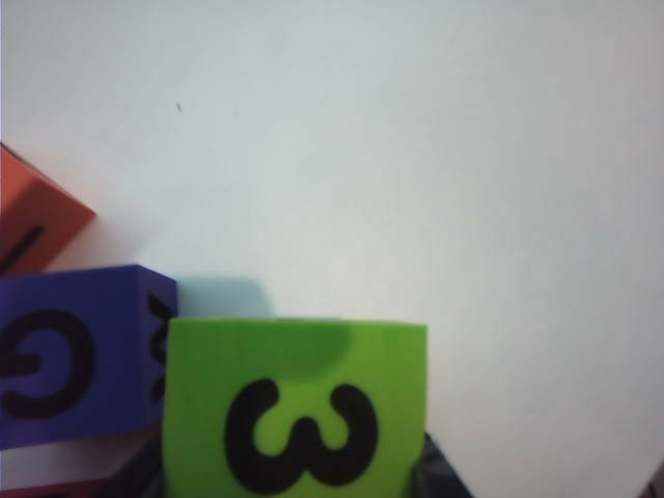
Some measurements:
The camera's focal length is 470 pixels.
Question: hey which is further back, the spot at pixel 62,378 or the spot at pixel 426,126
Answer: The spot at pixel 426,126.

Question: How far from the camera would you say the spot at pixel 542,166 is?
Answer: 22.4 cm.

Question: Kindly provide the distance between the spot at pixel 486,419 and the spot at pixel 263,122.
Answer: 16.1 cm.

